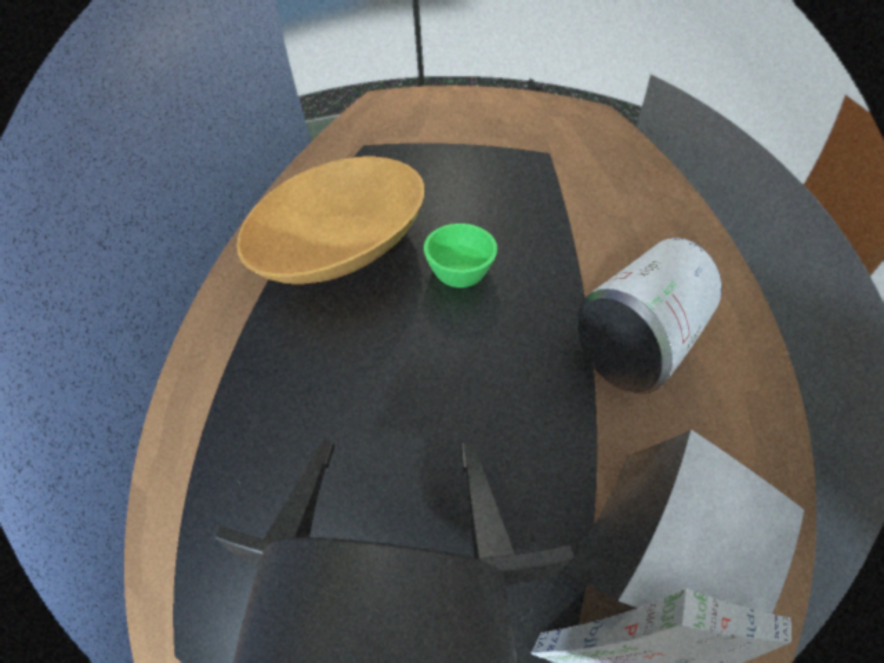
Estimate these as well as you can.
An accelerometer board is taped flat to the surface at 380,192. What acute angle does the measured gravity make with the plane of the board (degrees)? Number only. 52
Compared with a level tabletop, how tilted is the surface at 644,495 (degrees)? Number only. 90
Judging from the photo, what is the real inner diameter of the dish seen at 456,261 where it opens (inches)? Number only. 2.0
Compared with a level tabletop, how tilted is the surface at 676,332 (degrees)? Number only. 32
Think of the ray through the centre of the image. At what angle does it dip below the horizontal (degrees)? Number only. 59
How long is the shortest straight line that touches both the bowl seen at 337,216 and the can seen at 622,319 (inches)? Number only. 5.3
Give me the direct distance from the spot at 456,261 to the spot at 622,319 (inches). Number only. 5.5
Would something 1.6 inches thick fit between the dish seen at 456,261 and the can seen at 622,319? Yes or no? Yes
